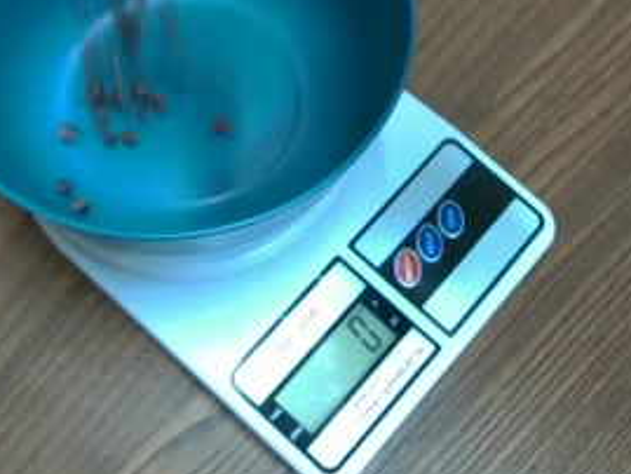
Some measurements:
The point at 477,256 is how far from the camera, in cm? 32.0 cm
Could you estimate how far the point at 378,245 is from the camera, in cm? 31.5 cm
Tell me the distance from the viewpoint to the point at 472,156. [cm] 33.2 cm
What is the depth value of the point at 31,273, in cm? 32.7 cm
